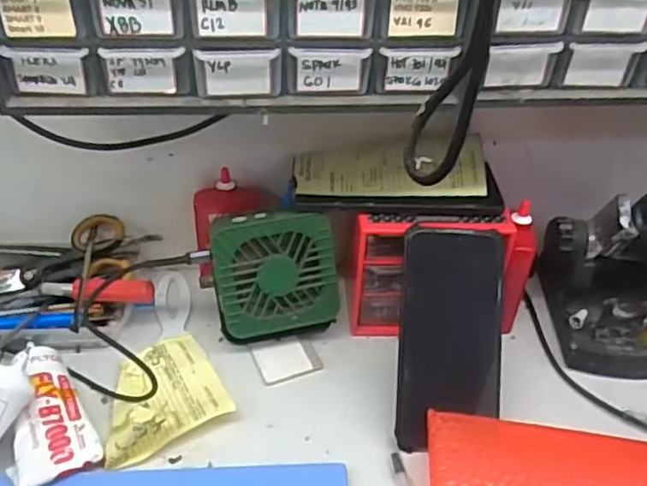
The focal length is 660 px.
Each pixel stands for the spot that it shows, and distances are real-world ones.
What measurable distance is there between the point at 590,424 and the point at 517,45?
0.948 feet

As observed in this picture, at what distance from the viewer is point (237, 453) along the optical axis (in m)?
0.48

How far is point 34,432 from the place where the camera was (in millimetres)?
461

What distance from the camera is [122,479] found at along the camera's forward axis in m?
0.46

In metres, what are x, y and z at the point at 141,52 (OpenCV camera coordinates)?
(-0.108, -0.113, 0.390)

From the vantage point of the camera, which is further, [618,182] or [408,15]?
[618,182]

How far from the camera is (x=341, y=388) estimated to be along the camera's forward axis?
20.79 inches

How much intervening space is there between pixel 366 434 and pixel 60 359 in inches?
9.66

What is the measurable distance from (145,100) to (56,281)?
0.25 m

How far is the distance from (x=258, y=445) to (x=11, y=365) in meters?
0.19

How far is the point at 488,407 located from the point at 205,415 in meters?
0.21

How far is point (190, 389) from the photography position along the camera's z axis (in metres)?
0.52

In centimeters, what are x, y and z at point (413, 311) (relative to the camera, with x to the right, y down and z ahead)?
(6.9, 5.2, 49.8)

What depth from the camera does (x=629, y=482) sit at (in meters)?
0.46

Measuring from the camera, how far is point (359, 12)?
38.7 centimetres

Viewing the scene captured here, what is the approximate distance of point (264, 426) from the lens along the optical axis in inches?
19.87

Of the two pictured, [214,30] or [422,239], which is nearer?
[214,30]

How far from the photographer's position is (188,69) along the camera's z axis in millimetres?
397

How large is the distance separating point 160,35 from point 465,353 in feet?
1.02

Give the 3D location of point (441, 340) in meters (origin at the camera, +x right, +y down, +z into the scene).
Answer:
(0.089, 0.074, 0.498)

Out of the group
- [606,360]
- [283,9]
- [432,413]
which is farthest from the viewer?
[606,360]

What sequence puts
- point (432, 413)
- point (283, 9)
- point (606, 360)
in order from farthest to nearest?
1. point (606, 360)
2. point (432, 413)
3. point (283, 9)

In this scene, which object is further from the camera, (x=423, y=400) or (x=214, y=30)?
(x=423, y=400)
